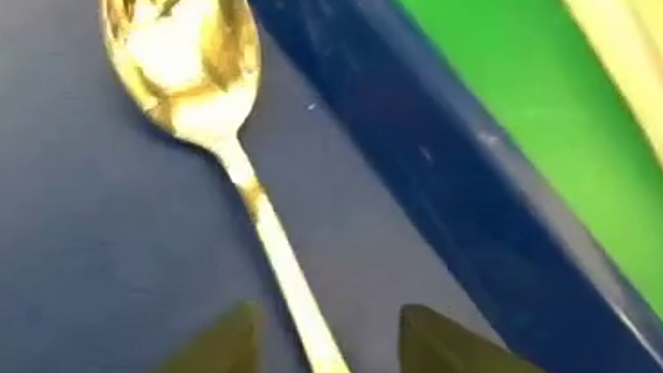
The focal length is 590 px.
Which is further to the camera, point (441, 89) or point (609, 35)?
point (609, 35)

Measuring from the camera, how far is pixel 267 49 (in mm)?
166

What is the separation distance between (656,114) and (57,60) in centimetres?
17.6

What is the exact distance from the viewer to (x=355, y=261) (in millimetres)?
146

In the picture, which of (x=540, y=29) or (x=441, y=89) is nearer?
(x=441, y=89)

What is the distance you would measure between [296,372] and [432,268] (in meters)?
0.044

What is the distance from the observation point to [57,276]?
0.124 metres

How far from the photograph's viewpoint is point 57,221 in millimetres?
129

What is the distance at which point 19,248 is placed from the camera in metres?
0.124

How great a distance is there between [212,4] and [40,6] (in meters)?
0.049

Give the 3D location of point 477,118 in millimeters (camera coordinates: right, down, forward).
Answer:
(34, -16, 142)

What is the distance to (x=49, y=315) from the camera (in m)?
0.120

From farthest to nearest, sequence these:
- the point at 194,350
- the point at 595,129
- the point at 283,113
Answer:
the point at 595,129, the point at 283,113, the point at 194,350

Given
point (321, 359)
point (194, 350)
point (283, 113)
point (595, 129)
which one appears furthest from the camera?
point (595, 129)

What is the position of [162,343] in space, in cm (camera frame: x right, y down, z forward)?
(-3.7, 3.5, 12.5)

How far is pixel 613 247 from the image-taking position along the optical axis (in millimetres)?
174

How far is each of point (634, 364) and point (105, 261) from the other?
0.392 feet

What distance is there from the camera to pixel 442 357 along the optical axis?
8.4 cm

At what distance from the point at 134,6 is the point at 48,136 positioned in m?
0.037

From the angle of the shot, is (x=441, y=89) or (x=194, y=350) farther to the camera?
(x=441, y=89)

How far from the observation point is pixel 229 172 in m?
0.142

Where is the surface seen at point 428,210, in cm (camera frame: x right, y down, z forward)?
(2.4, 0.7, 15.3)

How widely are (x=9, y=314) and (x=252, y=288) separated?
0.053 m
